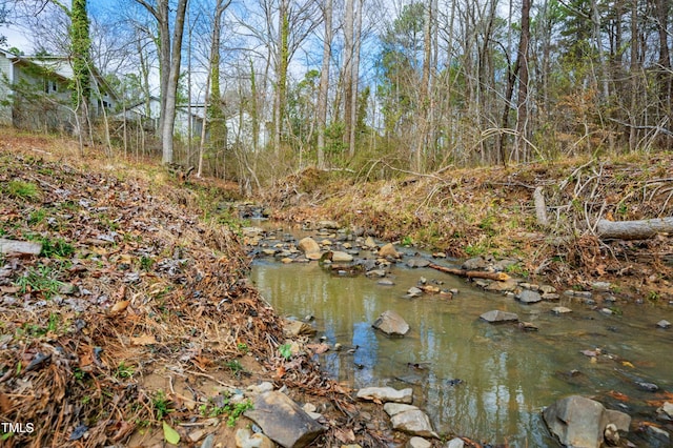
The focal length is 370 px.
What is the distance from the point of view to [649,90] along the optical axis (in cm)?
1114

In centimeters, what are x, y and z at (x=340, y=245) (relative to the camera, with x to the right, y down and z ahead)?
(8, 50, 843)

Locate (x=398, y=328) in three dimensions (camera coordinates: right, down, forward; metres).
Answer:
(0.65, 1.10, 3.86)

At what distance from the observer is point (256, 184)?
1848 cm

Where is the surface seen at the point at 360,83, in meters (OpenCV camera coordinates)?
(1.32, -7.81, 20.33)

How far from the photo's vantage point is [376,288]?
5430 millimetres

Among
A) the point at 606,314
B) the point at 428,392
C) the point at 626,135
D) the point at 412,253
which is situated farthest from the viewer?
the point at 626,135

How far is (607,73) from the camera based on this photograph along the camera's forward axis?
12469 millimetres

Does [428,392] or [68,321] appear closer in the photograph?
[68,321]

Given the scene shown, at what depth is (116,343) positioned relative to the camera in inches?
91.3

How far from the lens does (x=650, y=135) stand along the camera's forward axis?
1163 centimetres

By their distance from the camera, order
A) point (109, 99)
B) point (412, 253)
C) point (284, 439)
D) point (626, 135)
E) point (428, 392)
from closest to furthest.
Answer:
point (284, 439) < point (428, 392) < point (412, 253) < point (626, 135) < point (109, 99)

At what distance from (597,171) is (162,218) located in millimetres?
8025

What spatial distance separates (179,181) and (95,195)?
6098 mm

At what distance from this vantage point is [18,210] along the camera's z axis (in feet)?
12.2

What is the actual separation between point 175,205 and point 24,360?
516 cm

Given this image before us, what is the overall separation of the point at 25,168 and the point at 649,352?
7.67 m

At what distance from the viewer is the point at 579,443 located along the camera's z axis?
2.19 metres

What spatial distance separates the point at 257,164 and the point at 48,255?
14849mm

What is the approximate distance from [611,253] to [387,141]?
919 cm

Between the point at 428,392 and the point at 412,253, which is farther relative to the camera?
the point at 412,253

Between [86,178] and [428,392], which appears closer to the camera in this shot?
[428,392]

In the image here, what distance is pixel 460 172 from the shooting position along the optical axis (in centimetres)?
1034
